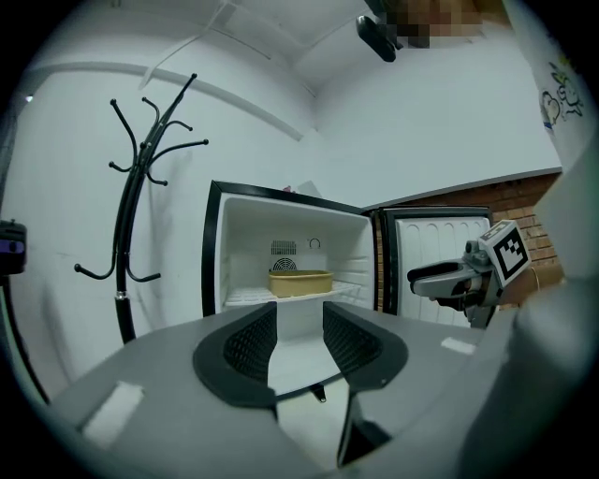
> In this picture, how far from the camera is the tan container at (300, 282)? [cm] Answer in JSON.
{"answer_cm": 30.7}
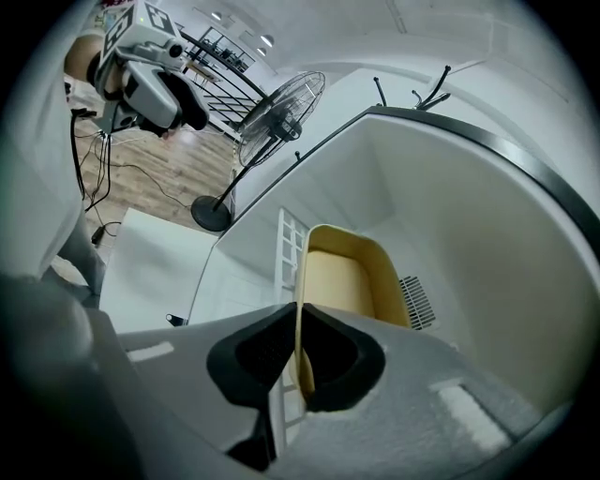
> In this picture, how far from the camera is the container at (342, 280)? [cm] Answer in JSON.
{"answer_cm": 16.0}
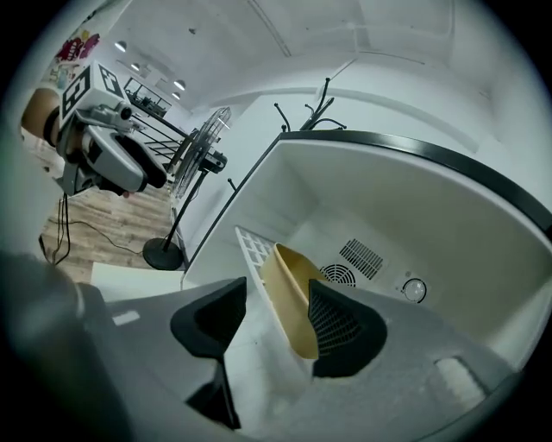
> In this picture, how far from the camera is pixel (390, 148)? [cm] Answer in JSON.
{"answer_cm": 8.3}
